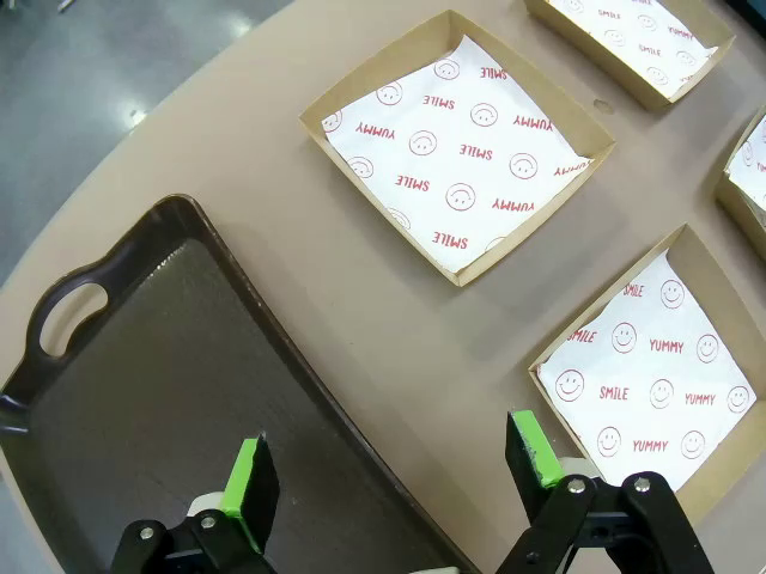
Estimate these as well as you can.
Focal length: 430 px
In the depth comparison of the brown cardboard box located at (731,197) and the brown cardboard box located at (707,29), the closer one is the brown cardboard box located at (731,197).
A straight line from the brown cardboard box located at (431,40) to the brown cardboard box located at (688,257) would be 22.1 cm long.
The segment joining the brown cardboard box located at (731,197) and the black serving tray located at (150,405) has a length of 41.1 cm.
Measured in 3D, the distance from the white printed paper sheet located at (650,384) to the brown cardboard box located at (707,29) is 31.7 cm.
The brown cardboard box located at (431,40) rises 2.6 cm from the table.
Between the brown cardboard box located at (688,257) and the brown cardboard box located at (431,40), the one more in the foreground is the brown cardboard box located at (688,257).
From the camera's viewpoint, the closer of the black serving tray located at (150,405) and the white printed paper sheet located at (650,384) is the white printed paper sheet.
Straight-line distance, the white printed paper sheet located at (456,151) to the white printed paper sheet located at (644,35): 19.8 cm.
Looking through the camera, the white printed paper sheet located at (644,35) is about 25.4 cm away.
